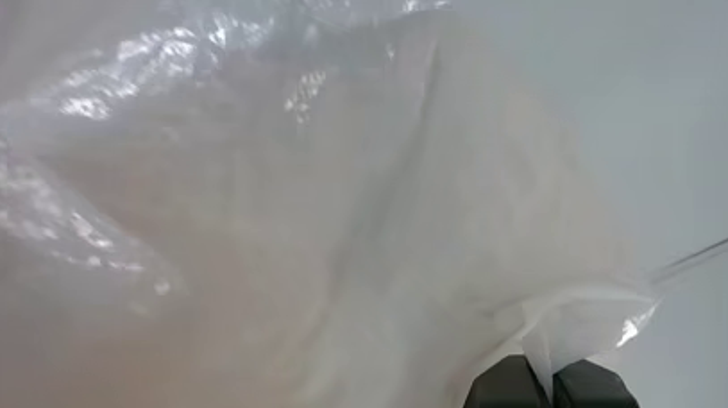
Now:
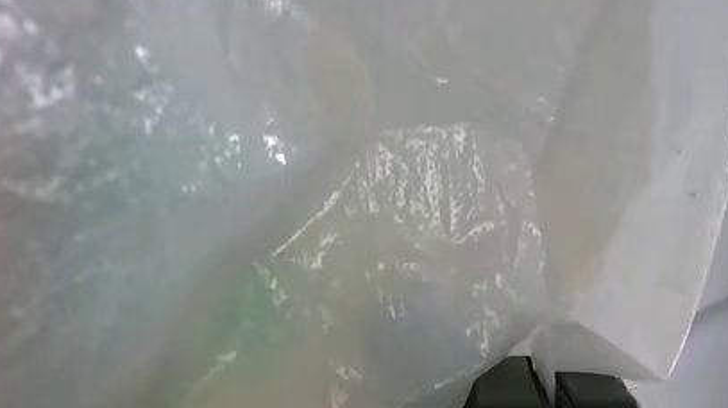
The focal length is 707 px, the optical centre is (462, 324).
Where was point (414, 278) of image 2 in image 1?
out of view
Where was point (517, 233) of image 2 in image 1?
out of view
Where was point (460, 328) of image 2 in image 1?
out of view
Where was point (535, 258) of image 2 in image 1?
out of view
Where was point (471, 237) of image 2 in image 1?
out of view
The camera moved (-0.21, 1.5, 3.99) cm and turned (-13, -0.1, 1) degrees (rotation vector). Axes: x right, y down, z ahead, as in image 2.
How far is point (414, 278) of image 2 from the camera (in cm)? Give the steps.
Match in image 1: out of view, so can't triangulate
Depth by eye ≈ 9.7 cm
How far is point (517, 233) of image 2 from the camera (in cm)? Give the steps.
Match in image 1: out of view, so can't triangulate
Depth by eye ≈ 9.9 cm
